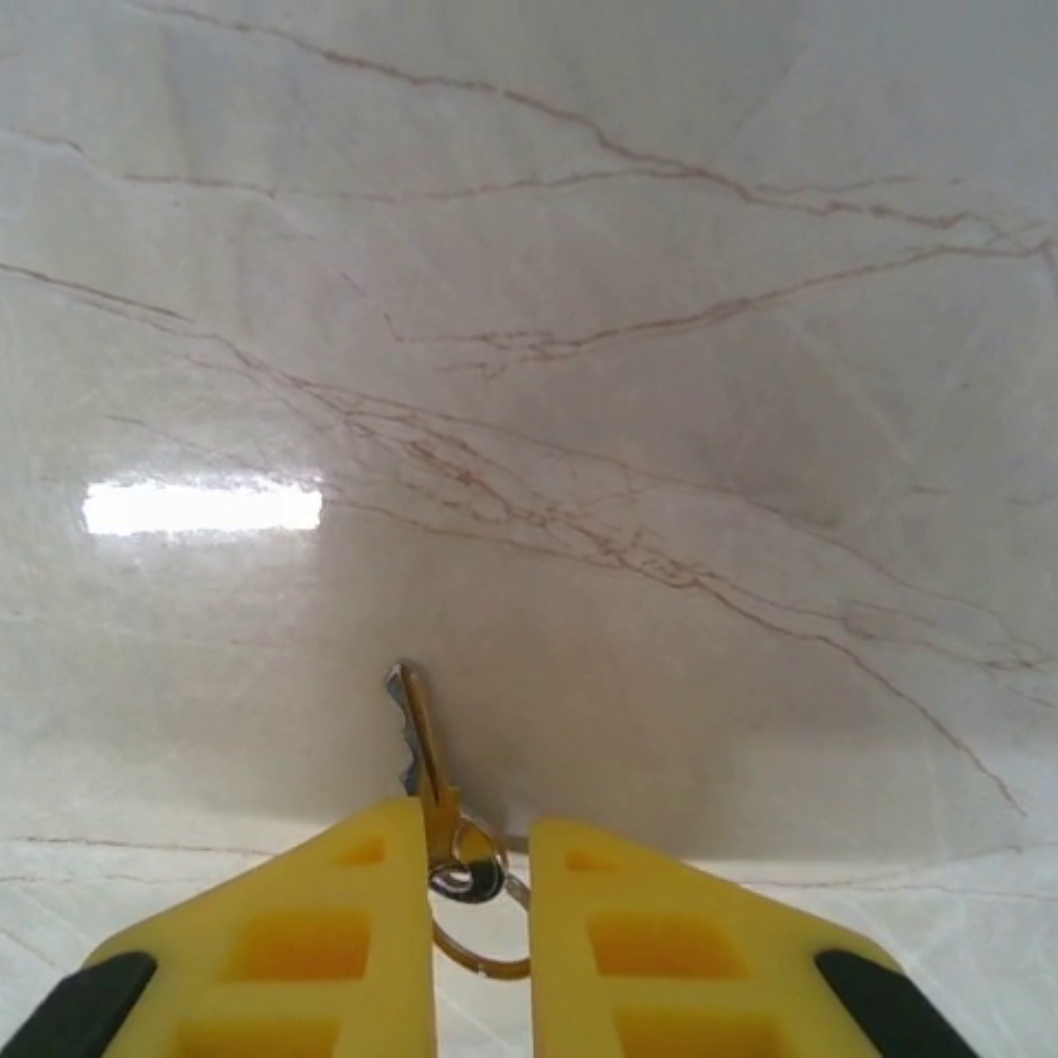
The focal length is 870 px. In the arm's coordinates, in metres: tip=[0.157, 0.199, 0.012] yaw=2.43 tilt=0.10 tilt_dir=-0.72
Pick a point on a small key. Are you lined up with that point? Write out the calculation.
Small key: pixel (417, 739)
Spot straight below the gripper: (483, 842)
Error right in the picture ≈ -0.007 m
Error up in the picture ≈ 0.013 m
Picture right, in the arm's axes = (cos(yaw), sin(yaw)) = (cos(2.43), sin(2.43)) = (-0.757, 0.653)
Picture up, in the arm's axes = (-sin(yaw), cos(yaw)) = (-0.653, -0.757)
Move = error right · picture right + error up · picture up = -0.007 · (-0.757, 0.653) + 0.013 · (-0.653, -0.757) = (-0.003, -0.014) m
New position = tip + move = (0.157, 0.199) + (-0.003, -0.014) = (0.154, 0.185) m
Distance to move = √((-0.003)² + (-0.014)²) = 0.014 m
Lined up (within 0.02 m)? 0.014 < 0.02, so yes
